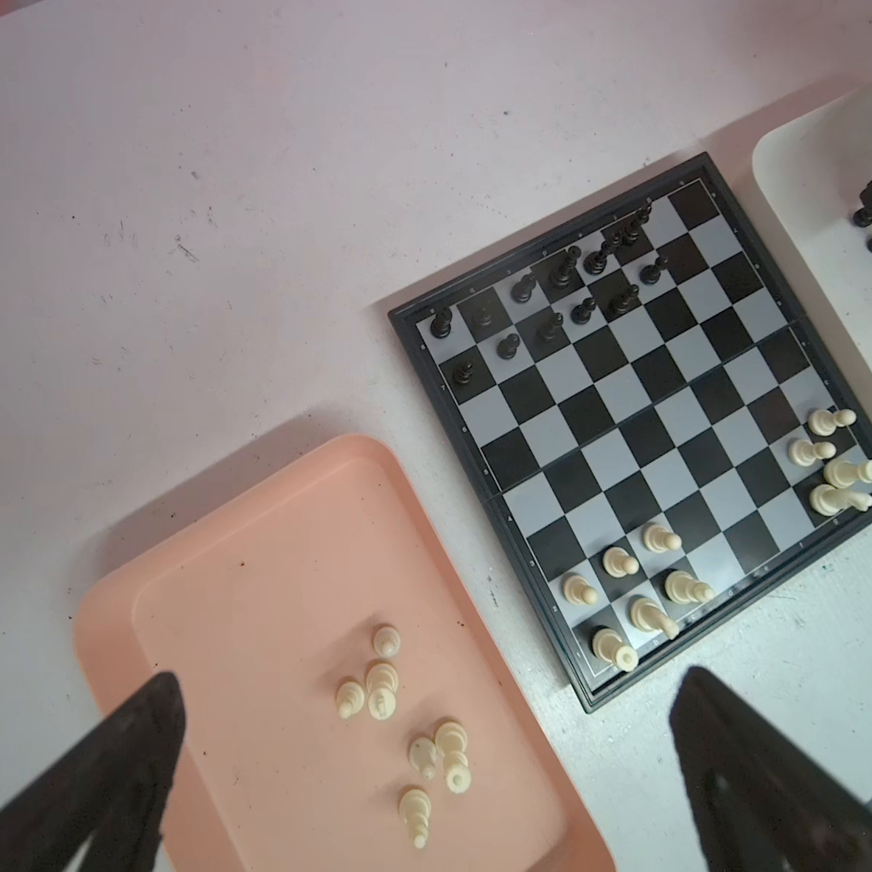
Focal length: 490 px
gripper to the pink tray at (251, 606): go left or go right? left
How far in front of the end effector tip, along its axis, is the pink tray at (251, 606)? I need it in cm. 15.7 cm
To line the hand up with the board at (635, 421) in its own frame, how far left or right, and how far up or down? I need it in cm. 13.5 cm right; 4.9 cm down
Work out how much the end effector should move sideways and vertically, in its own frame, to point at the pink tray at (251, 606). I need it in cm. 10.0 cm left; 13.4 cm down
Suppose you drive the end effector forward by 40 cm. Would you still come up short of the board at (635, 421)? no
